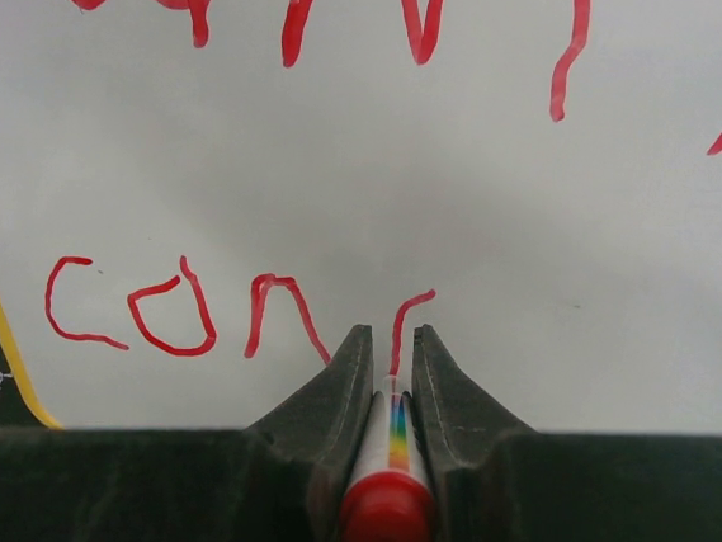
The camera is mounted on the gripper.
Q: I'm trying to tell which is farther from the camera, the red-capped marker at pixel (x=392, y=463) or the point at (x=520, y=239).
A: point at (x=520, y=239)
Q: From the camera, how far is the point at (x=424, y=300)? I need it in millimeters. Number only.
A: 161
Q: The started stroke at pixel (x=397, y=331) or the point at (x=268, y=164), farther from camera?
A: started stroke at pixel (x=397, y=331)
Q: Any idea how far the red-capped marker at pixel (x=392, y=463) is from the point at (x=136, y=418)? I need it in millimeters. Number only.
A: 186
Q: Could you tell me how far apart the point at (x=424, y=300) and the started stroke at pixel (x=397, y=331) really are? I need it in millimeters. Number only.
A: 16
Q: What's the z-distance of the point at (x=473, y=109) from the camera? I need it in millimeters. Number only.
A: 126
